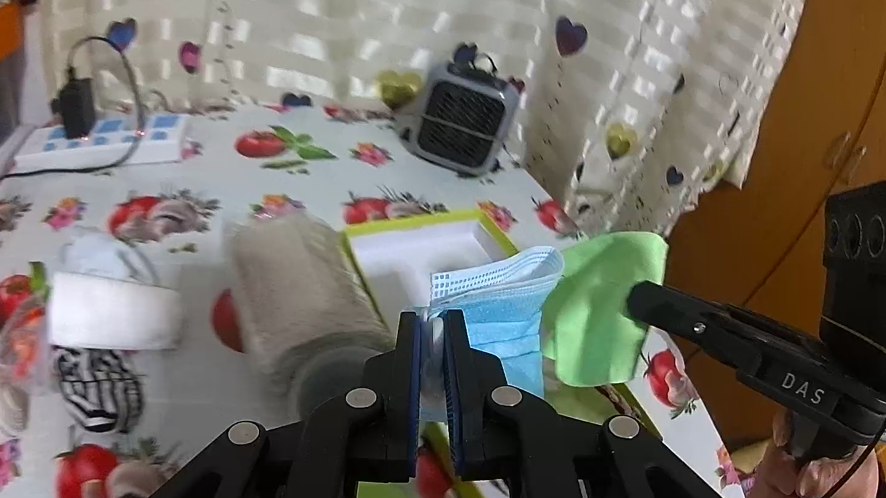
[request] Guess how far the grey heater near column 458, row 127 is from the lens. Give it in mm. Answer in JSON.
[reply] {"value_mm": 459}
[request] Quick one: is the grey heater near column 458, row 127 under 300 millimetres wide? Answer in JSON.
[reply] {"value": true}
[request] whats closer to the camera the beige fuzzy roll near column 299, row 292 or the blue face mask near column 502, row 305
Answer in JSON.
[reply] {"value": "blue face mask"}
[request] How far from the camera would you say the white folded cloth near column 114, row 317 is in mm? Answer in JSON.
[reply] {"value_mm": 178}
